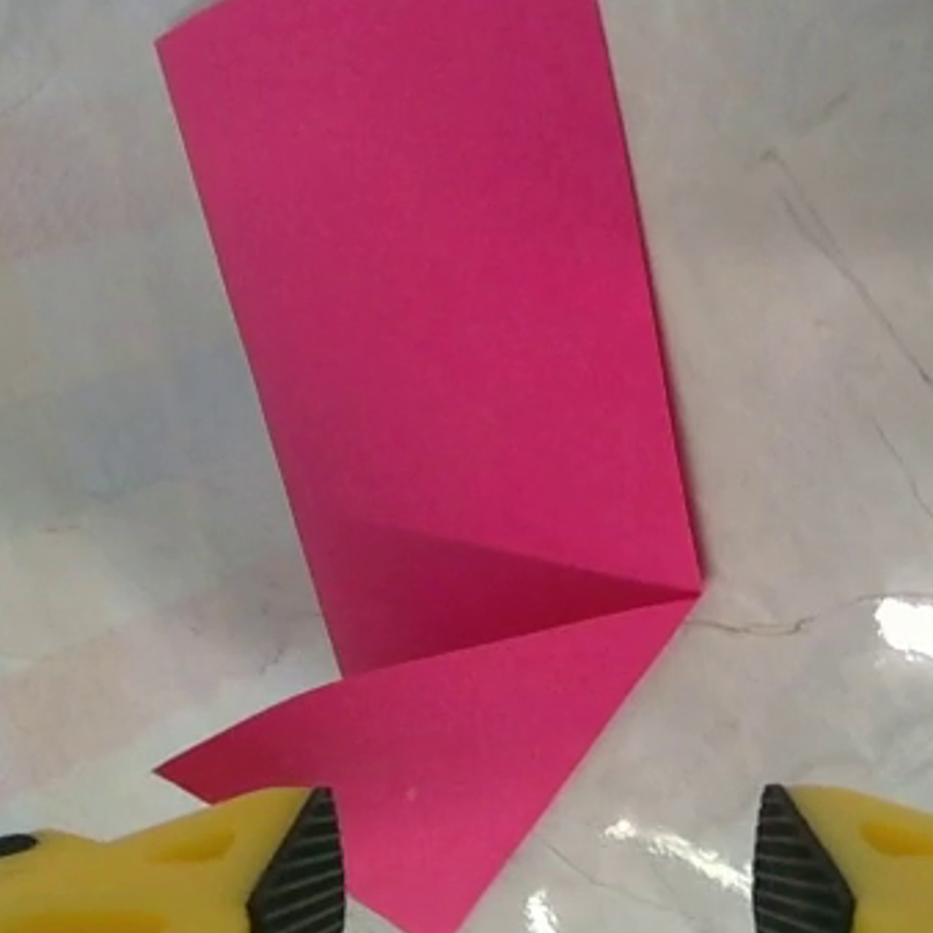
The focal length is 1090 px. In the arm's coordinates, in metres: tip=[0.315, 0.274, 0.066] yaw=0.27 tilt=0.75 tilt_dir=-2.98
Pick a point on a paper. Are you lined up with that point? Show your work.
Paper: at (397, 114)
Where the gripper would land if it went straight down: (855, 595)
Error right in the image ≈ -0.078 m
Error up in the image ≈ 0.052 m
Image right, in the arm's axes = (cos(yaw), sin(yaw)) = (cos(0.27), sin(0.27)) = (0.964, 0.267)
Image up, in the arm's axes = (-sin(yaw), cos(yaw)) = (-0.267, 0.964)
Move = error right × image right + error up × image up = -0.078 × (0.964, 0.267) + 0.052 × (-0.267, 0.964) = (-0.089, 0.029) m
New position = tip + move = (0.315, 0.274) + (-0.089, 0.029) = (0.226, 0.303) m
Distance to move = √((-0.089)² + 0.029²) = 0.094 m
Lined up (within 0.02 m)? 0.094 ≥ 0.02, so no
